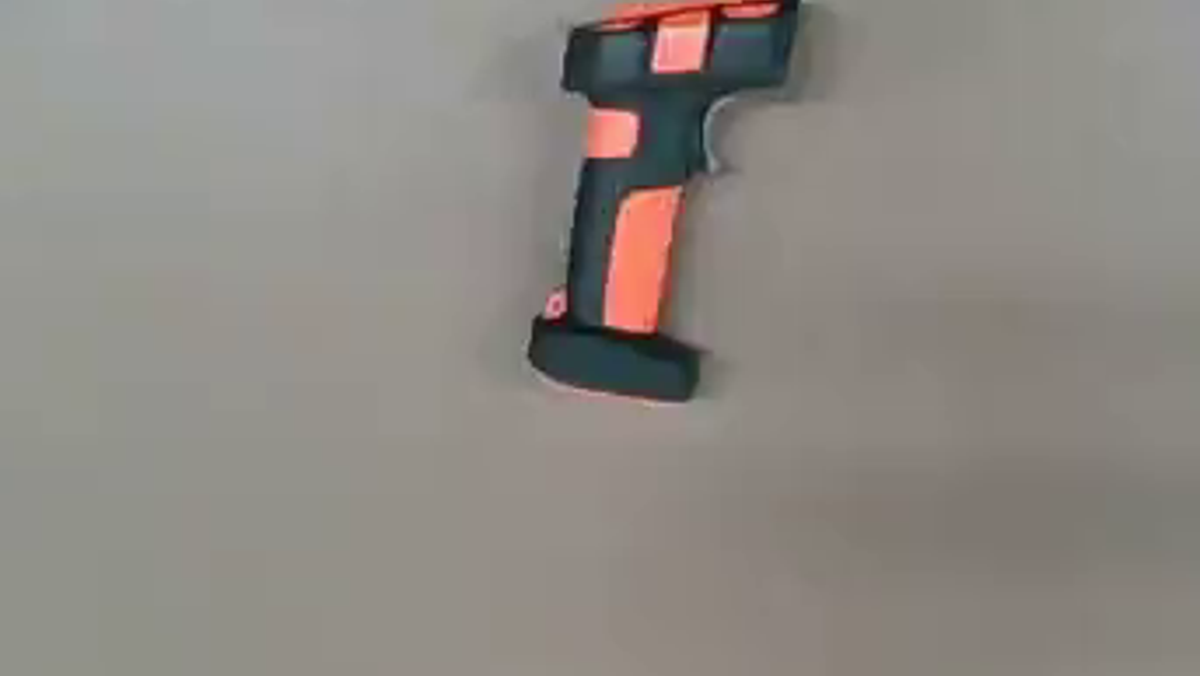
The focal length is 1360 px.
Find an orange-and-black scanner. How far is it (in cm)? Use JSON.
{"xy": [648, 187], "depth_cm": 61.3}
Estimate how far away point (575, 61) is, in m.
0.61
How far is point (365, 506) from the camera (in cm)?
66.1
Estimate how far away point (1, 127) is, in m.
0.62
